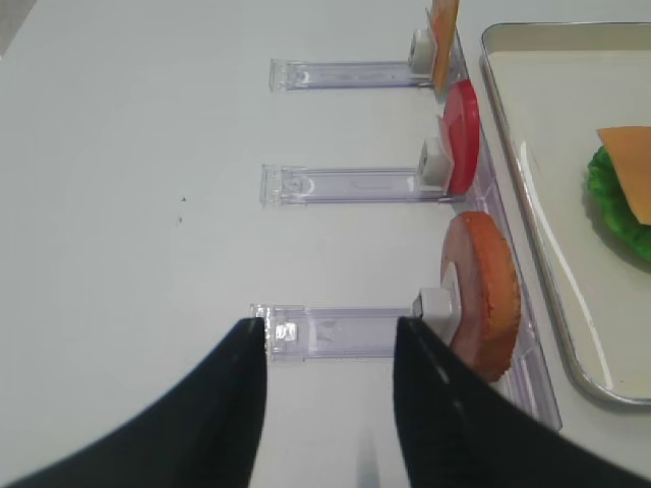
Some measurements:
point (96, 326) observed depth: 36.0 cm
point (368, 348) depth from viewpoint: 33.4 cm
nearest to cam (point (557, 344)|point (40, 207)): point (557, 344)
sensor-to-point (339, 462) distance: 29.5 cm
